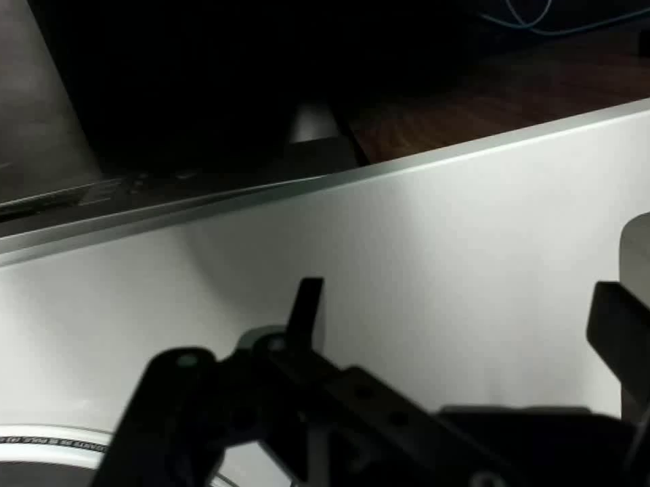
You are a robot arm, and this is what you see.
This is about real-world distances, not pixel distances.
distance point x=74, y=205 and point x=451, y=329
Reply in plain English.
The segment joining point x=74, y=205 and point x=451, y=329 has a length of 12.8 inches.
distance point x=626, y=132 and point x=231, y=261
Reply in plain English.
The segment joining point x=626, y=132 and point x=231, y=261 has a length of 12.0 inches.
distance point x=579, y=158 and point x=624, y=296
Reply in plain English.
The segment joining point x=579, y=158 and point x=624, y=296 has a length of 9.9 inches.
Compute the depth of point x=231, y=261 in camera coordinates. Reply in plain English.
Measured from the camera, point x=231, y=261 is 14.5 inches away.
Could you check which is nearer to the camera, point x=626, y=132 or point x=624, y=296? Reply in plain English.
Of the two, point x=626, y=132 and point x=624, y=296, the one nearest the camera is point x=624, y=296.
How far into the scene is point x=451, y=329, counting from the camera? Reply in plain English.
The z-distance from the camera to point x=451, y=329 is 15.8 inches.
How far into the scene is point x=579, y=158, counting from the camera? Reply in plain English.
The camera sees point x=579, y=158 at a depth of 13.9 inches.
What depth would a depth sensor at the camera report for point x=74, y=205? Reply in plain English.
Seen from the camera, point x=74, y=205 lies at a depth of 16.7 inches.
